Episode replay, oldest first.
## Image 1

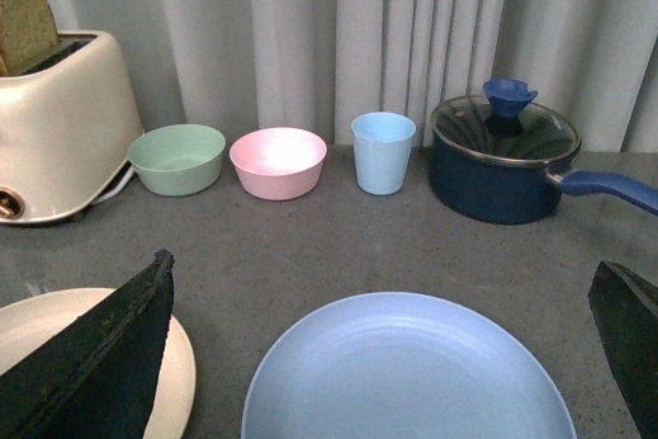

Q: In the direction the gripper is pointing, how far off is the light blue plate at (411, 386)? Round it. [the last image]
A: 17 cm.
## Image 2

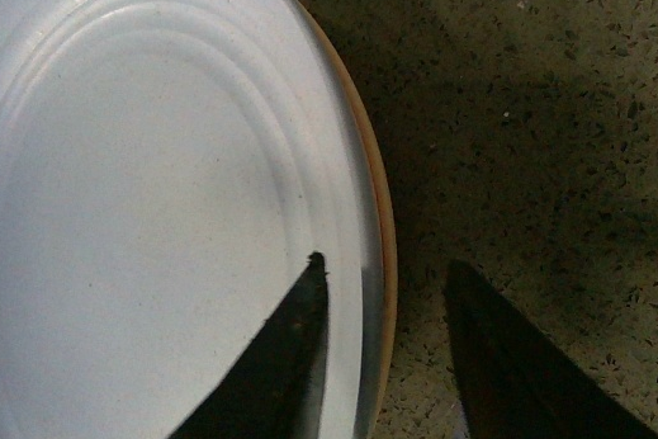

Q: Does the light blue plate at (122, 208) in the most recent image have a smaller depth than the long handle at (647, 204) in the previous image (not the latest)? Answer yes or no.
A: Yes.
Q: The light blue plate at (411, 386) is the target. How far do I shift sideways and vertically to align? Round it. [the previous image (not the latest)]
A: Right: 5 cm, then down: 27 cm.
